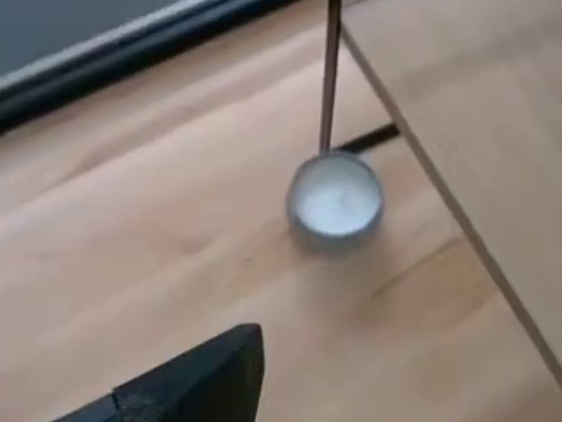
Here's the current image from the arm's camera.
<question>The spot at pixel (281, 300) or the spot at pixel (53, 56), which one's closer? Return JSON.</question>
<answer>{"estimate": "spot at pixel (281, 300)"}</answer>
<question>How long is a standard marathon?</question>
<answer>About 42.2 kilometres.</answer>
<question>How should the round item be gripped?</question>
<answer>Gently, by its sides.</answer>
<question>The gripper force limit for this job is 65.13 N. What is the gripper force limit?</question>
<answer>The gripper force limit is 65.13 N.</answer>
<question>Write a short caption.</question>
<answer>A small round silvery item with a pale top sits on a light wooden surface.</answer>
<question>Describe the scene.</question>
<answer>A small round metallic item with a whitish top rests on light wood, with a thin dark rod reaching it from above. A flat wooden panel is on the right, and a grey surface with a dark edge is at the top left. Part of a black gripper shows at the bottom.</answer>
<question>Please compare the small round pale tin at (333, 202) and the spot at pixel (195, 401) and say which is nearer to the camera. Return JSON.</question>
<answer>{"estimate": "spot at pixel (195, 401)"}</answer>
